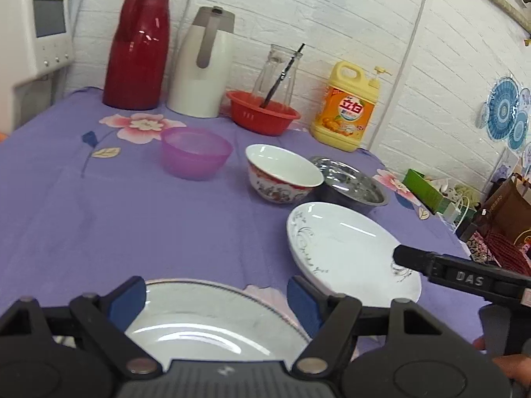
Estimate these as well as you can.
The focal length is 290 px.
### To get the steel bowl at (346,181) onto the floral white plate at (341,251), is the required image direction down or up?
[A] up [B] down
B

### Which direction, right or left, gets the steel bowl at (346,181) over to the purple bowl at (198,158)?
[A] left [B] right
A

### Is the measured width of the purple bowl at (198,158) below 4 cm?
[A] Yes [B] No
B

### Relative position in the image: is the purple bowl at (198,158) right or left of the yellow detergent bottle?
[A] right [B] left
B

### which direction in depth does the purple bowl at (198,158) travel to get to the yellow detergent bottle: farther from the camera or closer to it?
[A] closer [B] farther
B

### On the screen, to get to the purple bowl at (198,158), which vertical direction does the floral white plate at (341,251) need to take?
[A] up [B] down
A

### With respect to the yellow detergent bottle at (339,126), what is the relative position of the red-patterned white bowl at (272,182) along the camera's left/right, up/down and forward/back axes?
[A] 23.7 cm right, 18.7 cm up, 35.5 cm back [B] 23.7 cm left, 18.7 cm up, 35.5 cm back [C] 23.7 cm right, 18.7 cm down, 35.5 cm back [D] 23.7 cm left, 18.7 cm down, 35.5 cm back
D

### Moving the floral white plate at (341,251) horizontally to reach the purple bowl at (198,158): right or left?
[A] left [B] right
A

